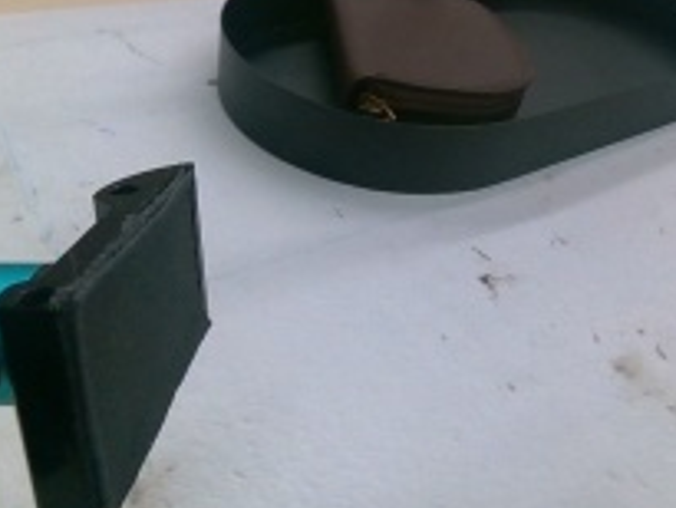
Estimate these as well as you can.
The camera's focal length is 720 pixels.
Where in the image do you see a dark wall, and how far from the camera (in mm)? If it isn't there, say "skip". skip
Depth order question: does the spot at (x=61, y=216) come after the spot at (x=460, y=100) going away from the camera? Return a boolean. false
